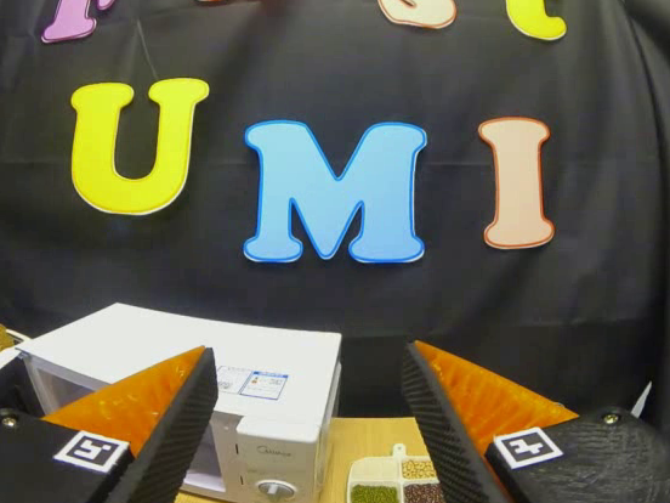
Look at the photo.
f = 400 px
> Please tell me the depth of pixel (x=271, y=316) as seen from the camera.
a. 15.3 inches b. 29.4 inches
b. 29.4 inches
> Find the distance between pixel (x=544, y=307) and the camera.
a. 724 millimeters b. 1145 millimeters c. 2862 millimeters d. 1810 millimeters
a. 724 millimeters
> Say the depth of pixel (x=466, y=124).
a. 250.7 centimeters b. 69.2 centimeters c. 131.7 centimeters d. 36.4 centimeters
b. 69.2 centimeters
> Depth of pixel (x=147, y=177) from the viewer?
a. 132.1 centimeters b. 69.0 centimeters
b. 69.0 centimeters
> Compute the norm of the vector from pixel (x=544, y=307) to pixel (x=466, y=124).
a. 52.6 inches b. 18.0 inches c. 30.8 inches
b. 18.0 inches
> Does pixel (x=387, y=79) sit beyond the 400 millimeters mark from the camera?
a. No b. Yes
b. Yes
